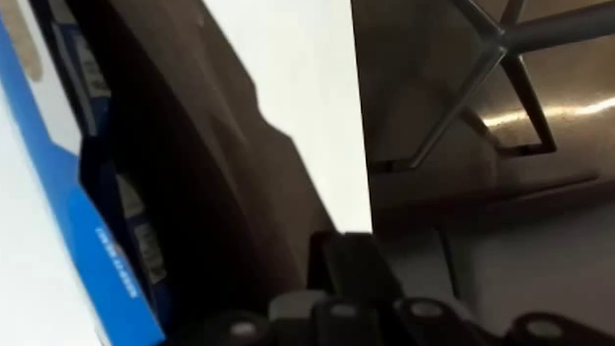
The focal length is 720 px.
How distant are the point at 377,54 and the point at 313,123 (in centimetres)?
119.0

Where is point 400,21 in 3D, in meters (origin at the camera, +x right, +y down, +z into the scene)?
(0.205, -0.346, 1.703)

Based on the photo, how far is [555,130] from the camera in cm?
206.5

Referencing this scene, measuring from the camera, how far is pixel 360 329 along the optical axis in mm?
122

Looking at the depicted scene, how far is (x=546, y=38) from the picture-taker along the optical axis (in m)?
1.62

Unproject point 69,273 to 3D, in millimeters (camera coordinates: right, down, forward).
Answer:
(-132, 55, 382)

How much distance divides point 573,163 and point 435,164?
56.1 cm

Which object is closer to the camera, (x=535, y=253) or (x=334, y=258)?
(x=334, y=258)

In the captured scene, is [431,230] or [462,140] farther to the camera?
[462,140]

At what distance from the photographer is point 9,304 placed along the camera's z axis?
0.36 meters

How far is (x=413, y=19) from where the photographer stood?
1.73 m

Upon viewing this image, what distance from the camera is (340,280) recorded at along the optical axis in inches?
5.66

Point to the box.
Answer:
(112, 267)

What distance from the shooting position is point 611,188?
4.390 feet

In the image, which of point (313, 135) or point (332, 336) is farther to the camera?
point (313, 135)

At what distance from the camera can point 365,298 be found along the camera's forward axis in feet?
0.45

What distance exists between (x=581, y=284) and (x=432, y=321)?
115.4 cm
